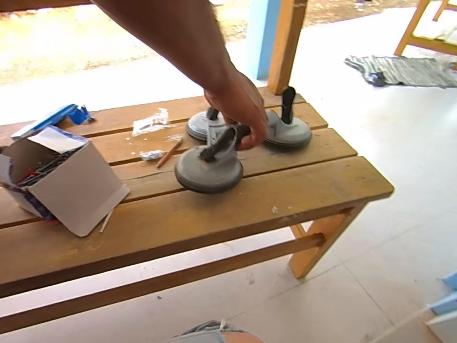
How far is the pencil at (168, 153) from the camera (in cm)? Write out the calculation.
Opposite edges: (183, 138), (156, 167)
Physical size parallel to the image plane ≈ 8.1 cm
Size in the image = √((183 - 156)² + (167 - 138)²) = 40 px
Focal length ≈ 240 px
Distance from the camera = focal length × physical size / size in the image = 240 × 8.1 / 40 = 48.6 cm
